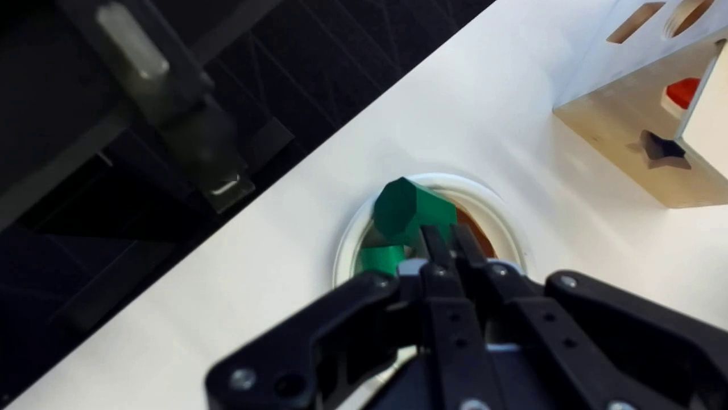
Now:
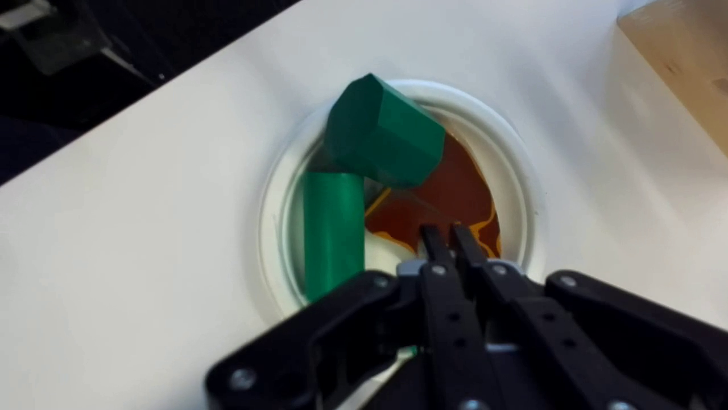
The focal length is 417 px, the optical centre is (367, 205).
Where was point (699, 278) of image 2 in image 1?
[652, 285]
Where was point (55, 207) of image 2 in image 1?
[181, 302]
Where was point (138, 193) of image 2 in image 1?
[240, 282]
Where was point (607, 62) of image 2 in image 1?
[552, 140]
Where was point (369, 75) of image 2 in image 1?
[402, 178]
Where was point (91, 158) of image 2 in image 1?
[205, 261]
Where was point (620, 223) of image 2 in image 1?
[586, 252]
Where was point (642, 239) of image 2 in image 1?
[605, 262]
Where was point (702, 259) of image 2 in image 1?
[651, 270]
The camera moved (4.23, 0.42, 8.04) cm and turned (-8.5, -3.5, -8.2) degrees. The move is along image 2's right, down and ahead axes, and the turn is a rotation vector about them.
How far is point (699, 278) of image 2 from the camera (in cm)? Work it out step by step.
Match in image 1: (652, 285)
Lens distortion: small
Corrected for the turn = (652, 285) rotated by (8.5, 3.5, 8.2) degrees = (673, 267)
Shift in x = 673 - 699 = -26 px
Pixels from centre = 673 - 367 = 306 px
Depth = (focal length * move right - pixels from centre * move ahead) / shift = (417 * 4.23 - 306 * 8.04) / (-26) = (1763.91 - 2460.24) / (-26) = -696.33 / (-26) = 26.8 cm
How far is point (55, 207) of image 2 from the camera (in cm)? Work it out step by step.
Match in image 1: (181, 302)
Lens distortion: small
Corrected for the turn = (181, 302) rotated by (8.5, 3.5, 8.2) degrees = (207, 213)
Shift in x = 207 - 55 = 152 px
Pixels from centre = 207 - 367 = -160 px
Depth = (focal length * move right - pixels from centre * move ahead) / shift = (417 * 4.23 - (-160) * 8.04) / 152 = (1763.91 - (-1286.4)) / 152 = 3050.31 / 152 = 20.1 cm
